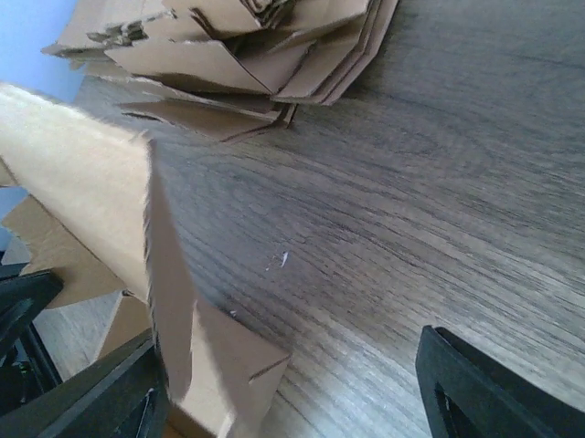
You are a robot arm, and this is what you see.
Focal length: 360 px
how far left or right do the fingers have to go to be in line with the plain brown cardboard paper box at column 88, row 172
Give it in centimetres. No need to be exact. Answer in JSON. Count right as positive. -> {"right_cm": -6}
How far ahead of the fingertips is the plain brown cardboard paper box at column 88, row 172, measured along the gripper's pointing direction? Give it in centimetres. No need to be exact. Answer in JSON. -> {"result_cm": 2}
